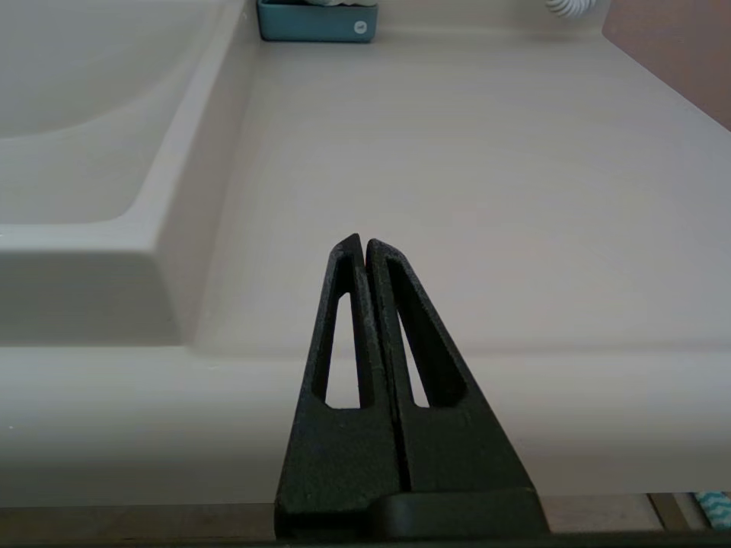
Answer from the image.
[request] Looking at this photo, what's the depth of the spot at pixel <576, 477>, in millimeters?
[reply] around 235 millimeters
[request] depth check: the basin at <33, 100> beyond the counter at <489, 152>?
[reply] yes
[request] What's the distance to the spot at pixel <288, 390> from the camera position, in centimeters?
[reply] around 21 centimeters
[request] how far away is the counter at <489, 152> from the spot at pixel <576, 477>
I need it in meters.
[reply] around 0.23 meters
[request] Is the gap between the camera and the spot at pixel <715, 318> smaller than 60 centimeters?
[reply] yes
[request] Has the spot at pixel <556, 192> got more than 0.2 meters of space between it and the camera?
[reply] yes
